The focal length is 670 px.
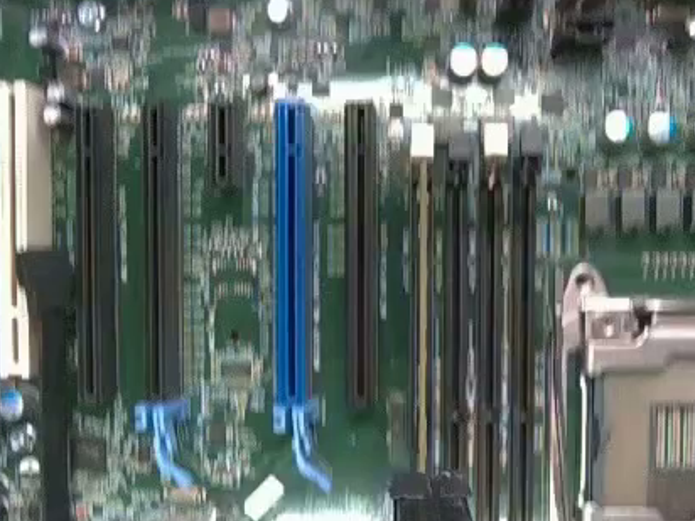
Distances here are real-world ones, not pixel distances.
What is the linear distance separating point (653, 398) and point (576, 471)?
32mm

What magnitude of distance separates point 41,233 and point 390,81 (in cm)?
11.7

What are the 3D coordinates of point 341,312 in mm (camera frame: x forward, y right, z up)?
(207, -2, -16)

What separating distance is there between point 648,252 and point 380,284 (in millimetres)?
83

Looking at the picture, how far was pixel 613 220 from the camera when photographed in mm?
198

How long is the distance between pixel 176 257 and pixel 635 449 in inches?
6.04

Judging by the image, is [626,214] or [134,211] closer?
[626,214]

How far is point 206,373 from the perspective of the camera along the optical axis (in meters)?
0.211

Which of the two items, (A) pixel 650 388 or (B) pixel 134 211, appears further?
(B) pixel 134 211

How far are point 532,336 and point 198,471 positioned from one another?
0.371ft

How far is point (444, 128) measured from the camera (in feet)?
0.671

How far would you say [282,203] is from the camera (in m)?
0.202

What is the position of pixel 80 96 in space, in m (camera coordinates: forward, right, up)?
(0.216, -0.083, 0.051)

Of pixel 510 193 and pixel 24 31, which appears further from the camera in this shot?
pixel 24 31

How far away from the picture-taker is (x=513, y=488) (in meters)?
0.198

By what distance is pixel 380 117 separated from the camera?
20.6cm

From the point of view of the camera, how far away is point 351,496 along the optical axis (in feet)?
0.674

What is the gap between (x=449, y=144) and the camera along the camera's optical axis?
18.6 cm

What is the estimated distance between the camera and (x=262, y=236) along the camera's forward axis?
0.210 meters

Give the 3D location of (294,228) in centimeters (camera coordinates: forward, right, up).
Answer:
(20.3, -1.6, 0.9)

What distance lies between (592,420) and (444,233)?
0.239 feet
